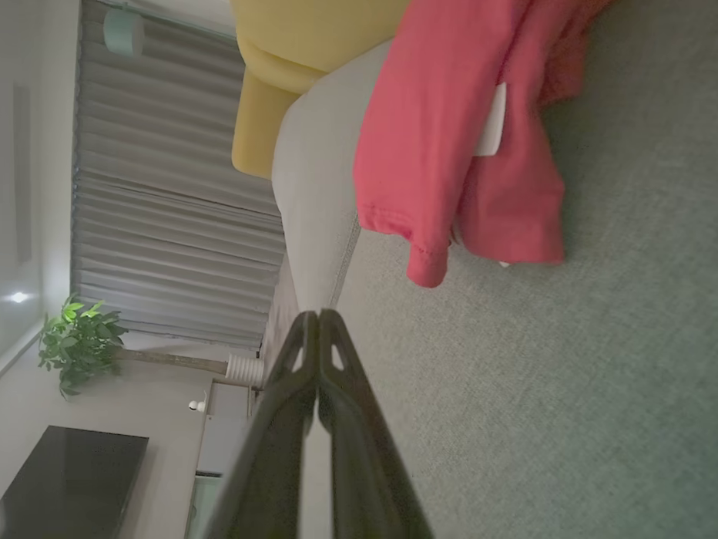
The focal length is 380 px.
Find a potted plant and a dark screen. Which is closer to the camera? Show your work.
Potted plant: at (79, 342), depth ≈ 309.6 cm
Dark screen: at (67, 486), depth ≈ 236.4 cm
Compare the depths: 236.4 < 309.6
Closer: dark screen
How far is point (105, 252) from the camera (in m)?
3.762
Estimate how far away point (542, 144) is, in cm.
13.5
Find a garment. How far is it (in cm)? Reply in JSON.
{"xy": [460, 138], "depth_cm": 14.7}
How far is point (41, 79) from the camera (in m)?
3.022
